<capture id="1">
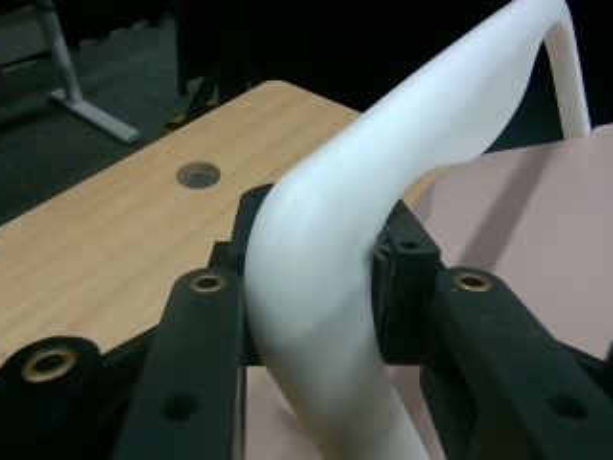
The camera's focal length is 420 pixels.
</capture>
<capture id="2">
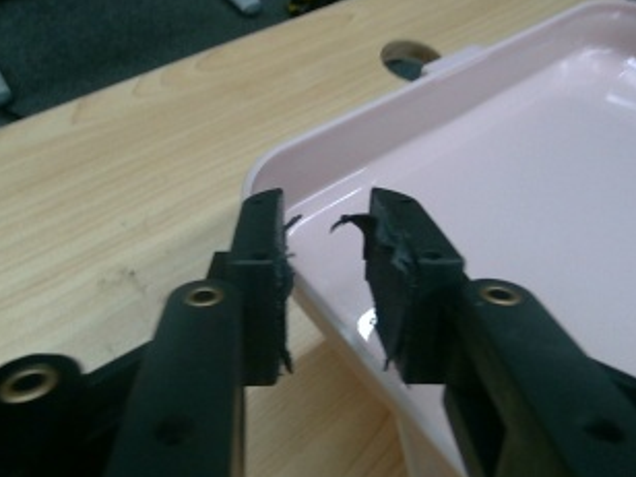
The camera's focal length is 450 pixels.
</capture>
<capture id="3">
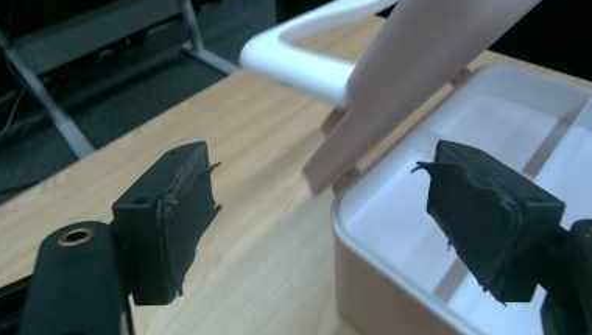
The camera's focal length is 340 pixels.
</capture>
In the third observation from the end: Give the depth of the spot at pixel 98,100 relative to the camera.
177.6cm
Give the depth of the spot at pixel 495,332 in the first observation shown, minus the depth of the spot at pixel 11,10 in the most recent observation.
-141.1cm
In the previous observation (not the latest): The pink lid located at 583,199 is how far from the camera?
16.9cm
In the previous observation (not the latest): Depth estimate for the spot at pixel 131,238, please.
22.9cm
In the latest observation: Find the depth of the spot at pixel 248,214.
35.1cm
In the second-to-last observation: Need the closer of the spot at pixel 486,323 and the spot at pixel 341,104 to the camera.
the spot at pixel 486,323
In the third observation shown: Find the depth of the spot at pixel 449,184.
9.4cm
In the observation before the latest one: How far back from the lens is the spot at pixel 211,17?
140.4cm
